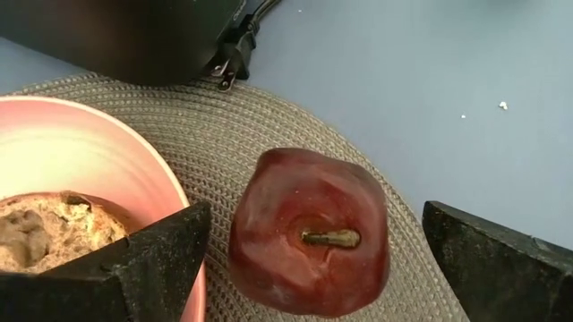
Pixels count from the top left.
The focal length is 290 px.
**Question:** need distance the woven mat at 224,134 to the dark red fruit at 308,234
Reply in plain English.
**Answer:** Estimated: 10.1 centimetres.

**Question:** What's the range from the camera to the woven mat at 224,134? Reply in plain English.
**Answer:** The camera is 17.1 centimetres from the woven mat at 224,134.

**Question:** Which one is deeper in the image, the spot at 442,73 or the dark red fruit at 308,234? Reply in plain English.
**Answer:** The spot at 442,73 is farther.

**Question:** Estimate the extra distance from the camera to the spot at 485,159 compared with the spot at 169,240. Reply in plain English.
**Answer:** 9.4 centimetres more distance.

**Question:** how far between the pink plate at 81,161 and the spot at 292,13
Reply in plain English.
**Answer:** Best guess: 16.3 centimetres.

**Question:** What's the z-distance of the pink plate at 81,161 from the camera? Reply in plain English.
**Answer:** 16.0 centimetres from the camera.

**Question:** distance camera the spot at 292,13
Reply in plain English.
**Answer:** Its depth is about 20.0 centimetres.

